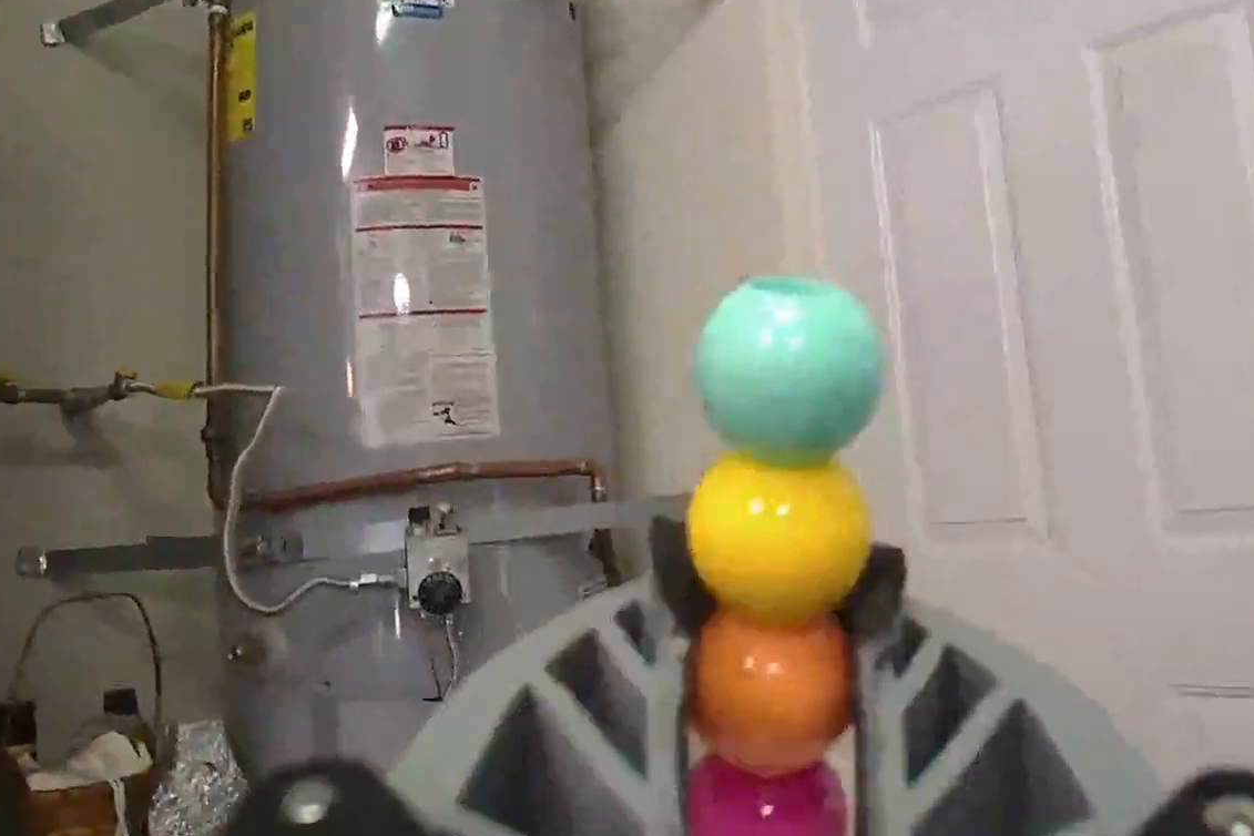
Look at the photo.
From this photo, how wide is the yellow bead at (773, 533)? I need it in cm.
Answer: 1.6 centimetres.
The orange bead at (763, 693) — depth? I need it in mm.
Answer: 98 millimetres.
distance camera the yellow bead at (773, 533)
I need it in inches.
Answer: 3.6 inches.
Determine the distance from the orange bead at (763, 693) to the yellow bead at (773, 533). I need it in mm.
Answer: 17 millimetres.
